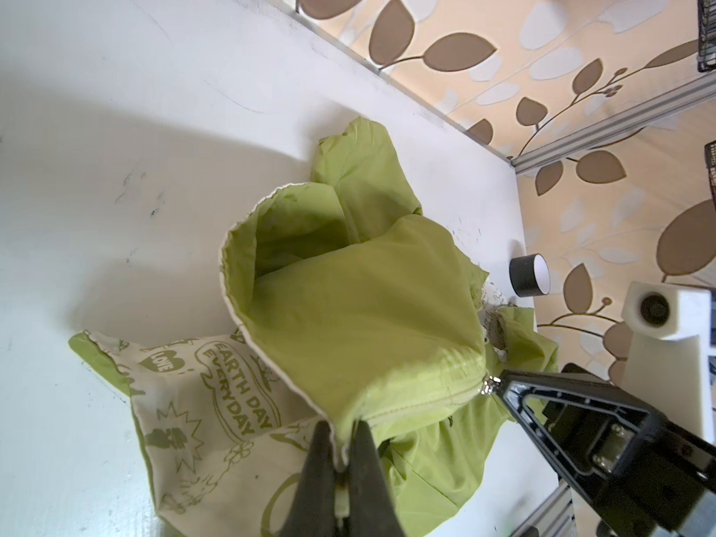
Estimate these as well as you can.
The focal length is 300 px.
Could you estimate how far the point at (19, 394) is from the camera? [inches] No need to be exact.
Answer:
Around 7 inches.
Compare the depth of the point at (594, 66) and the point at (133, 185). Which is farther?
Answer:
That would be the point at (594, 66).
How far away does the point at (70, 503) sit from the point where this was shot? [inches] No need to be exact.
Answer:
Depth: 7 inches.
